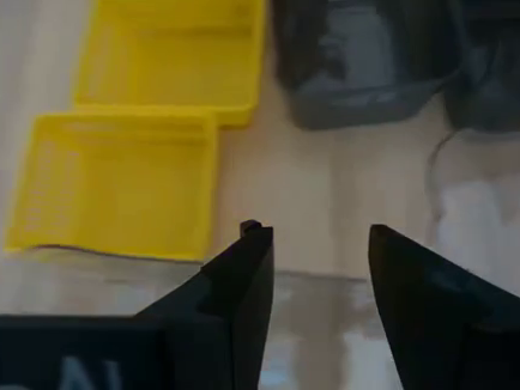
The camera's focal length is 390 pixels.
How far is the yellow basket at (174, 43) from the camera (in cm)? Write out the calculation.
Physical size ≈ 15.8 cm
Edges: (85, 41), (261, 60)
Size in the image = sqrt((261 - 85)^2 + (60 - 41)^2) = 177 px
Depth = focal length * physical size / size in the image = 390 * 15.8 / 177 = 34.8 cm
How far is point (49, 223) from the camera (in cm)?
32.5
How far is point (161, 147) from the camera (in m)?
0.360
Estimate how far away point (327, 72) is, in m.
0.367
